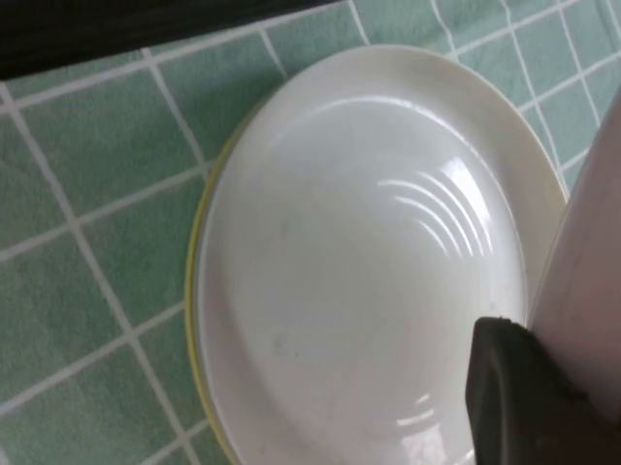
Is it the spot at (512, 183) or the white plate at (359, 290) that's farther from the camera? The spot at (512, 183).
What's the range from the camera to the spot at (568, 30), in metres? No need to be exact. 0.32 metres.
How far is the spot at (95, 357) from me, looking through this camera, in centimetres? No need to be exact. 18 centimetres.
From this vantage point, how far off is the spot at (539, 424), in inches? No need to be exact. 3 inches.
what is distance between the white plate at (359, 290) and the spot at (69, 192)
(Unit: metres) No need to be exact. 0.11 metres.
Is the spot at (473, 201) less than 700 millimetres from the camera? Yep.
